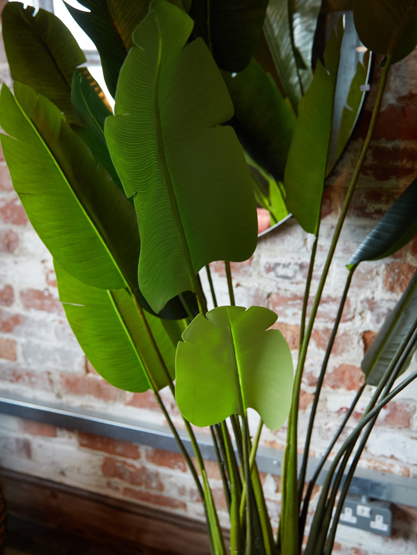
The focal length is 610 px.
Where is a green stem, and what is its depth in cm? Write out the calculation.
Location: (319, 385)
Edge pixels: (299, 505), (354, 265)
Apparent size = sqrt((354 - 299)**2 + (505 - 265)**2) = 246 px
Physical size ~ 51.9 cm
Depth = focal length * physical size / apparent size = 610 * 51.9 / 246 = 128.7 cm
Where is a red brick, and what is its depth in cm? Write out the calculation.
Location: (109, 445)
Edge pixels: (78, 438), (140, 453)
Apparent size = sqrt((140 - 78)**2 + (453 - 438)**2) = 64 px
Physical size ~ 21.6 cm
Depth = focal length * physical size / apparent size = 610 * 21.6 / 64 = 205.9 cm
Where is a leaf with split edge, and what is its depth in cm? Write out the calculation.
Location: (312, 140)
Edge pixels: (300, 225), (340, 17)
Apparent size = sqrt((340 - 300)**2 + (225 - 17)**2) = 212 px
Physical size ~ 39.9 cm
Depth = focal length * physical size / apparent size = 610 * 39.9 / 212 = 114.8 cm
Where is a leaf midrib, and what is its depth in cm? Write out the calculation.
Location: (166, 174)
Edge pixels: (158, 30), (195, 292)
Apparent size = sqrt((195 - 158)**2 + (292 - 30)**2) = 265 px
Physical size ~ 42.7 cm
Depth = focal length * physical size / apparent size = 610 * 42.7 / 265 = 98.3 cm
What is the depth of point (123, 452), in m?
2.053
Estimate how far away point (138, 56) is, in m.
0.850
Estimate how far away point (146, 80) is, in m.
0.874
